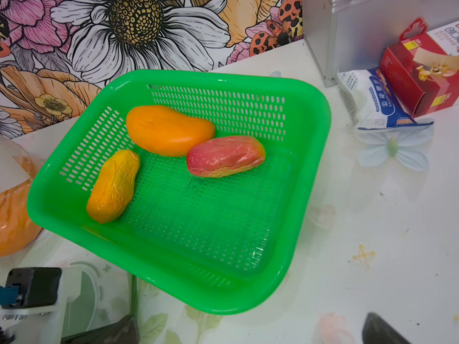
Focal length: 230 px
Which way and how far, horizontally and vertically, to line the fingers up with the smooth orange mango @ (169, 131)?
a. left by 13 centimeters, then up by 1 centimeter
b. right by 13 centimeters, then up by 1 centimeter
a. left by 13 centimeters, then up by 1 centimeter
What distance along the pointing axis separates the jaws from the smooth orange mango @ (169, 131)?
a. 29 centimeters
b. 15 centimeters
a. 29 centimeters
